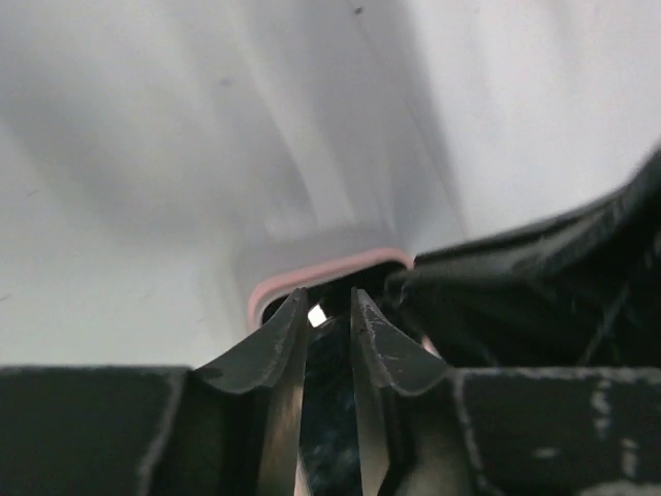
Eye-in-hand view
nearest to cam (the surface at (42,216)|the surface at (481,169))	the surface at (42,216)
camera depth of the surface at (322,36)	6 inches
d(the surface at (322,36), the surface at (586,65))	5 inches
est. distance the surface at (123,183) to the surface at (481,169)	6 inches
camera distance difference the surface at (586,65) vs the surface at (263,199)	1 inch
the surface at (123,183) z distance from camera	6 inches
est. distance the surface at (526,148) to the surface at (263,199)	5 inches
